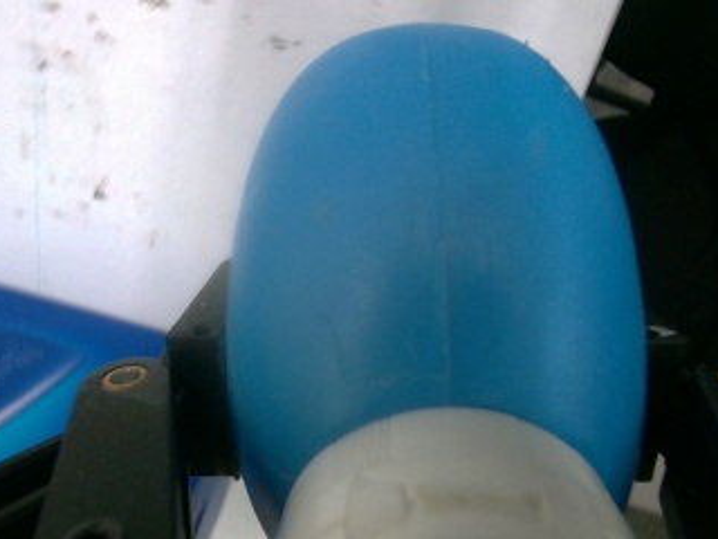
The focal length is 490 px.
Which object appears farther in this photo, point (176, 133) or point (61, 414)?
point (176, 133)

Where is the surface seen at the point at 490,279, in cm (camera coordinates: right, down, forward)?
(1.7, 0.1, 6.4)

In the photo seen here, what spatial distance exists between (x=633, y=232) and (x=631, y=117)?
0.348 ft

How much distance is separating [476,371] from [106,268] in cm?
31.3

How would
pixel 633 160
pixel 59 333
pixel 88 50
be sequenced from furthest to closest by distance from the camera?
pixel 633 160
pixel 59 333
pixel 88 50

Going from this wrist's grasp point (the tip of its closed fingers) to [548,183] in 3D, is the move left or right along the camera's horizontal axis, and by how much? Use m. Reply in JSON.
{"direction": "right", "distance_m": 0.017}

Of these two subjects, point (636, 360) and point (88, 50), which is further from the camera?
point (88, 50)

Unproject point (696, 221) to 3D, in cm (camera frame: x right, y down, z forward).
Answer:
(26.2, -3.7, 37.7)

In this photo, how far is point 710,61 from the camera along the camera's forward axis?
1.200ft

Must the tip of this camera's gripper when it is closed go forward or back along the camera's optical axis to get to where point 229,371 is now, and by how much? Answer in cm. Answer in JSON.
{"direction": "back", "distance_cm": 3.9}

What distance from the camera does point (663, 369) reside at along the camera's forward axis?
7.8 centimetres

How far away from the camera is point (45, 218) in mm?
307

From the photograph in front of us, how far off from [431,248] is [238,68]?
0.784 feet

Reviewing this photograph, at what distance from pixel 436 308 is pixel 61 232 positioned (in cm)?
31.9

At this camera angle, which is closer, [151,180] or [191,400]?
[191,400]

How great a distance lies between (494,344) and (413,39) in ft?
0.166

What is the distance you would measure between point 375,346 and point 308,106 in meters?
0.039

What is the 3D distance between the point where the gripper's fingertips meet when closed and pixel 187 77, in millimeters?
218

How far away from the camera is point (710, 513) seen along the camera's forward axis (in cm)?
6.2

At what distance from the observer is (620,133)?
41.9 cm

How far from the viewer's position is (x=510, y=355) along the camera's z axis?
62 millimetres

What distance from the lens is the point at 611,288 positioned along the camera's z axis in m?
0.067

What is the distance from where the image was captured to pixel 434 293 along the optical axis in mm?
63

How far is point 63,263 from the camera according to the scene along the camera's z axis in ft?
1.044

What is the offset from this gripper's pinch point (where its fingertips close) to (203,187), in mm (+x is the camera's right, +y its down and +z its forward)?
(-102, -57, 177)

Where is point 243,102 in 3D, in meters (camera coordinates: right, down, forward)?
(-0.065, -0.093, 0.271)

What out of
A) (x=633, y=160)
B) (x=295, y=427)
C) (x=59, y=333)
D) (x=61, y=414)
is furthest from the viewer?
(x=633, y=160)
